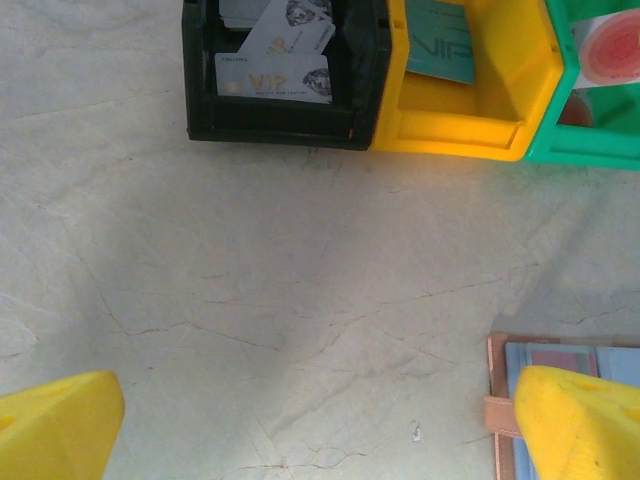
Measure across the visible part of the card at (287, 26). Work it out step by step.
Physical size: about 6.3 cm
Edges: (254, 27), (334, 26)
Apparent size = sqrt((334 - 254)^2 + (27 - 26)^2) = 80 px
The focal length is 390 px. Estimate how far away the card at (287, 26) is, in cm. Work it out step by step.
Depth = focal length * physical size / apparent size = 390 * 6.3 / 80 = 30.7 cm
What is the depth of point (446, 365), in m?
0.269
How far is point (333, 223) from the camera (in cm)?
28.1
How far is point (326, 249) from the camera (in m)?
0.275
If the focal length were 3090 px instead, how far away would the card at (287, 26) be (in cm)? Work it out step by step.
Depth = focal length * physical size / apparent size = 3090 * 6.3 / 80 = 243.3 cm
